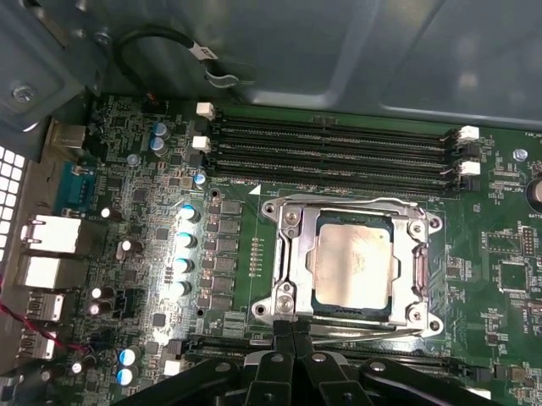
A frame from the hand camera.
[request] Has the point at (134, 255) got more than 0.12 meters of space between it and the camera? (Y/N)
[reply] Y
[request] Has the point at (48, 135) got more than 0.23 meters of space between it and the camera? (Y/N)
[reply] N
[request] Has the point at (14, 215) got more than 0.3 meters of space between it and the camera? (Y/N)
[reply] N
